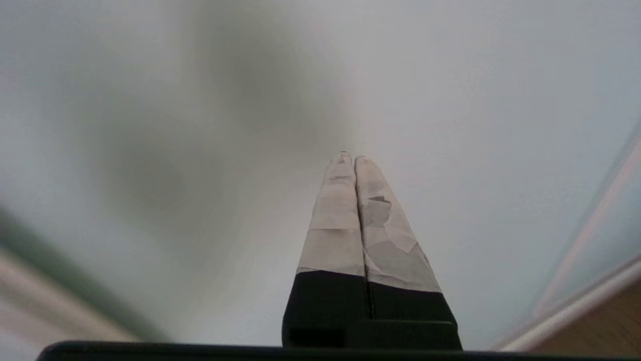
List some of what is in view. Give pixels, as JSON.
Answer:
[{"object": "glass", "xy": [150, 125]}]

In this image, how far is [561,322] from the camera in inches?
36.19

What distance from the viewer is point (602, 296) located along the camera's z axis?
0.906 metres
